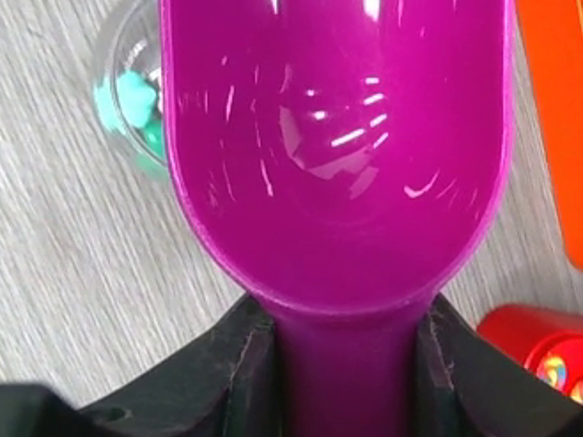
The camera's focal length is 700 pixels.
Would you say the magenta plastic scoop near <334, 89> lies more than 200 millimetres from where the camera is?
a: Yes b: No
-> b
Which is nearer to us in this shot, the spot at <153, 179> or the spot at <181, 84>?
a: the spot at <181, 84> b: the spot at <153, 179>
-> a
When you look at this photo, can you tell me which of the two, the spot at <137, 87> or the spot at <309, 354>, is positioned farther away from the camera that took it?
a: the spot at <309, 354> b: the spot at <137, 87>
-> b
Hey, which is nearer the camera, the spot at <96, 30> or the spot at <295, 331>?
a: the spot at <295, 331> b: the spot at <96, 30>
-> a
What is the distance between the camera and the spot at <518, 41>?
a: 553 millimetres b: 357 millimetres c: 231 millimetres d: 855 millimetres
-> b
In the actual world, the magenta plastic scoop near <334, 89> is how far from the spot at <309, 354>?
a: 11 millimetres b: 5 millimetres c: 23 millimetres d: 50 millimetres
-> d
